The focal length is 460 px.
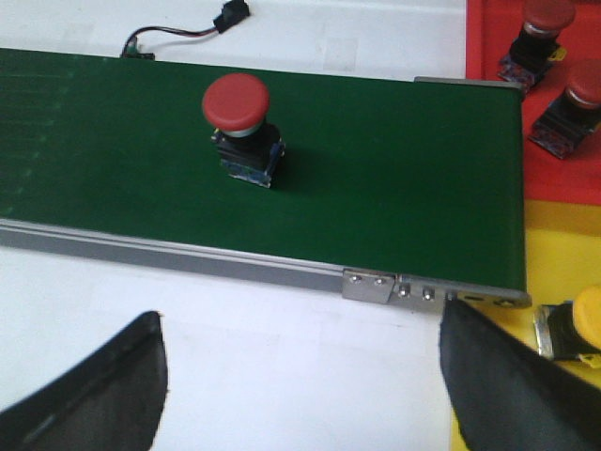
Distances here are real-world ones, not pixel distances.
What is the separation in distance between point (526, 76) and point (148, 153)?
12.44 inches

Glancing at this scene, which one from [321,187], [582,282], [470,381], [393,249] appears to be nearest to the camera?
[470,381]

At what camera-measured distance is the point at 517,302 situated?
28.2 cm

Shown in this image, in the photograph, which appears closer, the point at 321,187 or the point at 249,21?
the point at 321,187

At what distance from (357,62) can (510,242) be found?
237 mm

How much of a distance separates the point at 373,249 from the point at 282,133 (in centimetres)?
10.8

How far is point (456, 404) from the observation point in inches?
4.12

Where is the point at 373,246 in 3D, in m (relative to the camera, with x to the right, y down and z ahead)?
(0.049, 0.020, 0.297)

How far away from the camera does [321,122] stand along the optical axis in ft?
1.104

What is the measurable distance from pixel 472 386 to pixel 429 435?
25.1 centimetres

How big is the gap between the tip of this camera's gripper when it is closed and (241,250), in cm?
19.0

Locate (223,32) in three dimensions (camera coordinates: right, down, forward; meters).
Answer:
(-0.075, -0.186, 0.475)

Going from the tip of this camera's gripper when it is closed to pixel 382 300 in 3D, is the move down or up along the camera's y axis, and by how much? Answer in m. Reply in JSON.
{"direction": "down", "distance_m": 0.030}

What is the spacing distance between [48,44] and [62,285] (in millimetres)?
267

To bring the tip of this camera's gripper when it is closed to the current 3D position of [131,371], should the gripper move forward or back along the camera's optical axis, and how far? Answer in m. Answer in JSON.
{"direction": "back", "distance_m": 0.025}

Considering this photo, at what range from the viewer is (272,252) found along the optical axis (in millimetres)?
300

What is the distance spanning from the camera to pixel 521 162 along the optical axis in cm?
31.4

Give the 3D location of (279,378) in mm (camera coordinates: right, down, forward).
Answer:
(-13, 118, 336)

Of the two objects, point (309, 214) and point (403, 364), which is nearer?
point (309, 214)

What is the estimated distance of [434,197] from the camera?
306 millimetres

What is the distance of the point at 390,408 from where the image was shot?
12.69 inches

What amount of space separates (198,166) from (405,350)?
0.655 feet

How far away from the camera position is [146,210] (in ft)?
1.046

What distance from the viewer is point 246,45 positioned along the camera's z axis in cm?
46.4

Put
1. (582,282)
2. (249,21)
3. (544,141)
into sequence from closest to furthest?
(582,282)
(544,141)
(249,21)

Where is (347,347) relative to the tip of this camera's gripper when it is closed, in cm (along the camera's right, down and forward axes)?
(3.4, 6.5, 22.4)
